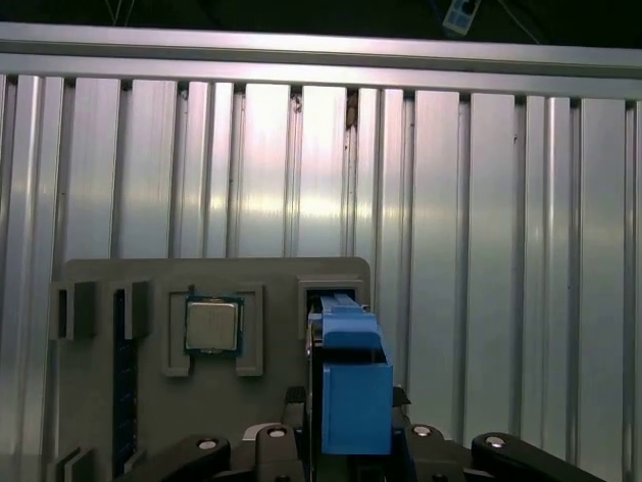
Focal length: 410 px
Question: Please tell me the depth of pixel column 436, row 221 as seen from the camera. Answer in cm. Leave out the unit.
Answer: 28.4

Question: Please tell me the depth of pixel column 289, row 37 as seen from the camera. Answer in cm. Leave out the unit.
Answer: 28.7

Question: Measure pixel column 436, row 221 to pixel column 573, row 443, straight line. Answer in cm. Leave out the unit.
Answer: 18.2

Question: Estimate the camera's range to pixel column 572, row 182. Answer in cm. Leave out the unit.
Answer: 28.9

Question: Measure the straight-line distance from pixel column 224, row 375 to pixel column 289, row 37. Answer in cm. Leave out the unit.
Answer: 23.8

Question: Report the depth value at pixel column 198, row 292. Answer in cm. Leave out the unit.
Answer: 26.5

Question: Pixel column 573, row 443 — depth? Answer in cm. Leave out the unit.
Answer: 27.8

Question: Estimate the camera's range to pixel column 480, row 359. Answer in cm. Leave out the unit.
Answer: 27.9

